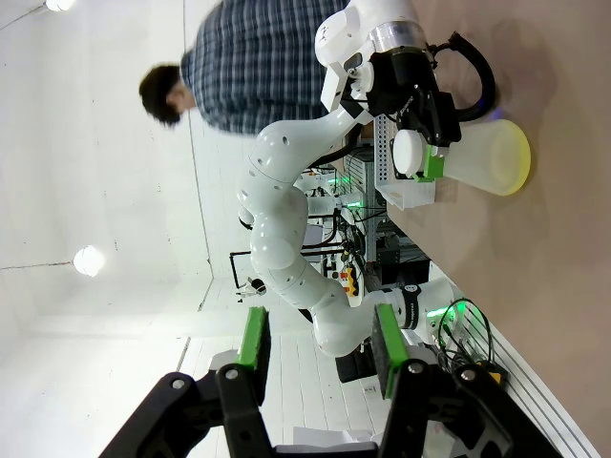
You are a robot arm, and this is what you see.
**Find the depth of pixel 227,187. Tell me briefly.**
Close to 4.493 meters.

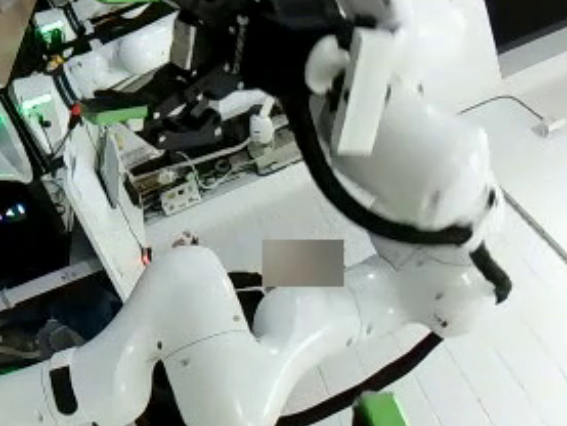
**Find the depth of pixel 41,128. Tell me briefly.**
Close to 1.859 meters.

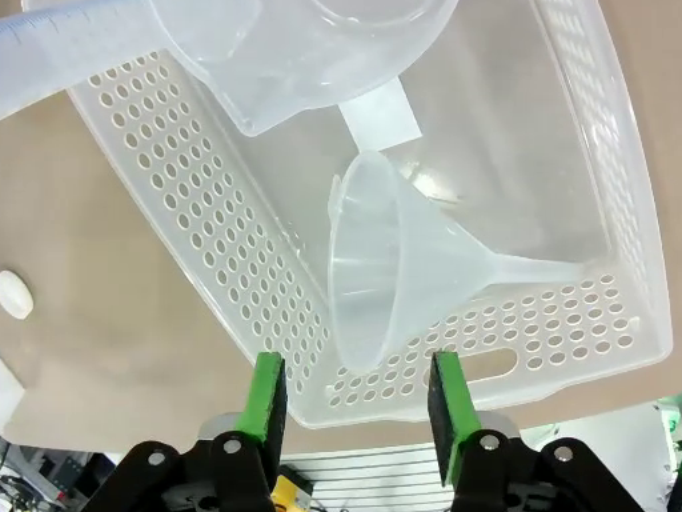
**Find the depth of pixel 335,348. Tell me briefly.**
Close to 0.316 meters.

